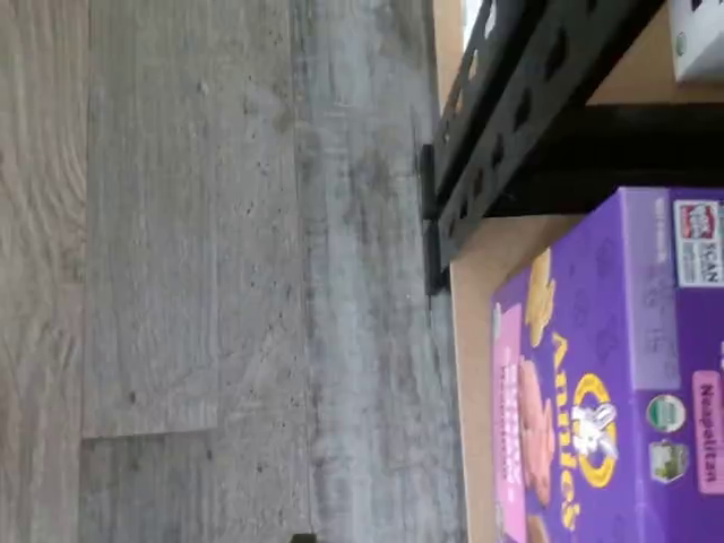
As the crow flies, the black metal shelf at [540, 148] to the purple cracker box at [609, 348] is 75 mm.
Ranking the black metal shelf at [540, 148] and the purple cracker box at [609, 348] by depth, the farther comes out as the black metal shelf.
